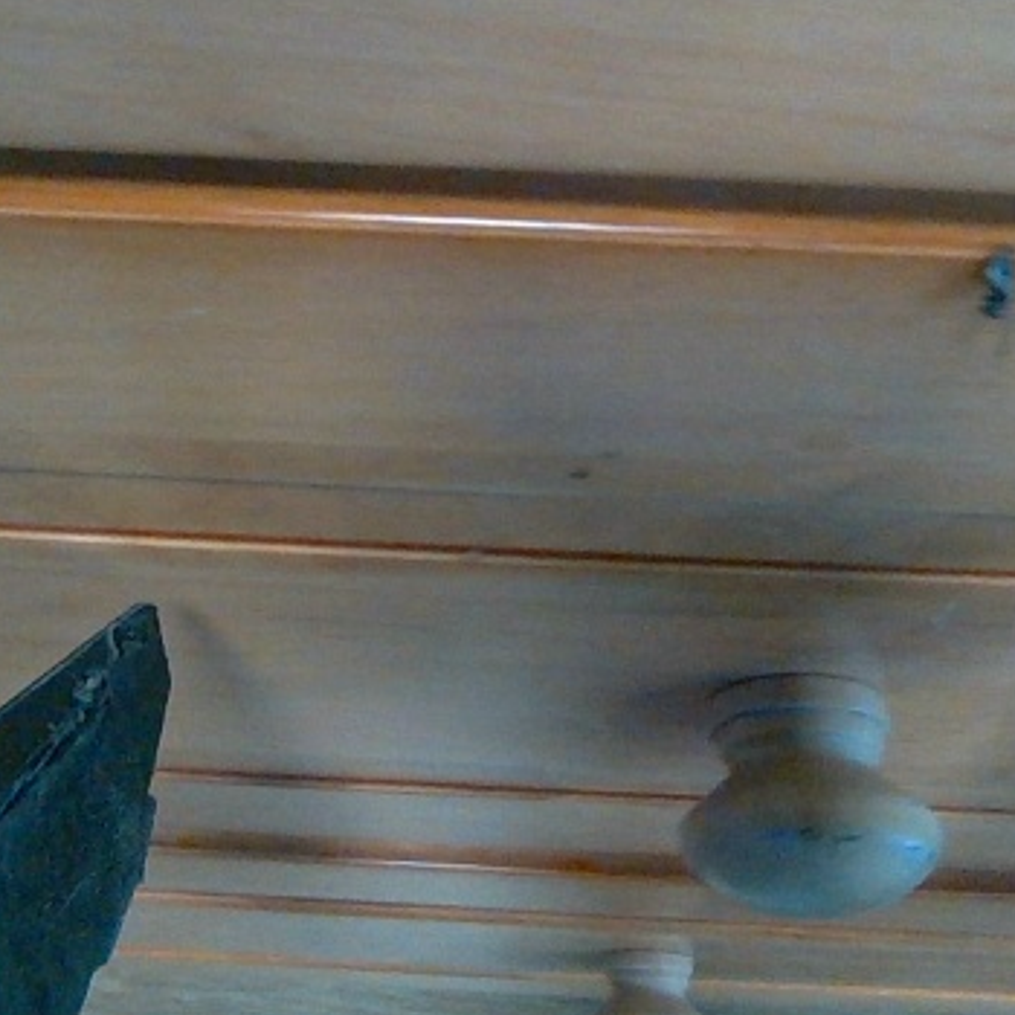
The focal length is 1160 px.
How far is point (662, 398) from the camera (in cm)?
7.5
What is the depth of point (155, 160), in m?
0.06
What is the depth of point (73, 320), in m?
0.07
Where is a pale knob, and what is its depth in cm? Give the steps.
Position in the image: (807, 790)
Opposite edges: (812, 671), (812, 917)
Apparent span = 917 - 671 = 246 px
True span ~ 2.4 cm
Distance = focal length * true span / apparent span = 1160 * 2.4 / 246 = 11.3 cm
